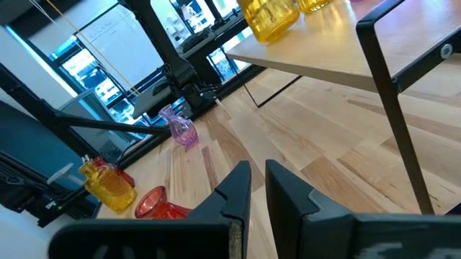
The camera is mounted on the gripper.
Query: If the robot kept only the left half of the image, would the red vase at x=154, y=208 still be visible?
Result: yes
Query: If this photo were rotated 90 degrees clockwise, would the yellow vase at x=106, y=185 be below or above the ribbed pink vase at x=183, y=130?
Result: above
Query: If a torch held at the camera lights two identical objects, which ends up lit more strongly, the red vase at x=154, y=208 or the ribbed pink vase at x=183, y=130?
Result: the red vase
Query: If a robot used the ribbed pink vase at x=183, y=130's position as its estimate of where the yellow vase at x=106, y=185 is, which way would that estimate be off in the image, left or right?
Result: right
Query: If a fog effect that thickens with distance were added to this image, which of the red vase at x=154, y=208 or the yellow vase at x=106, y=185 would look more washed out?
Result: the yellow vase
